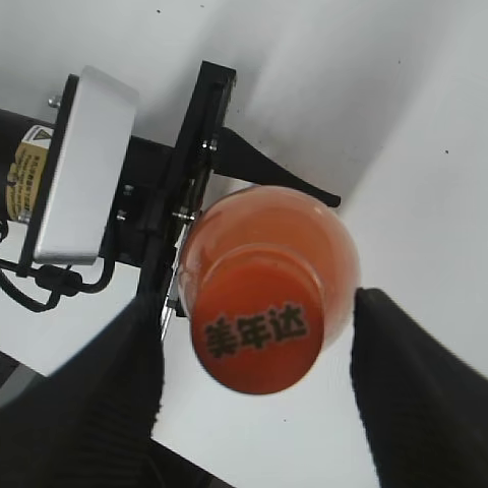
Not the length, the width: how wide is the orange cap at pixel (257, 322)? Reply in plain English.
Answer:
Maybe 0.027 m.
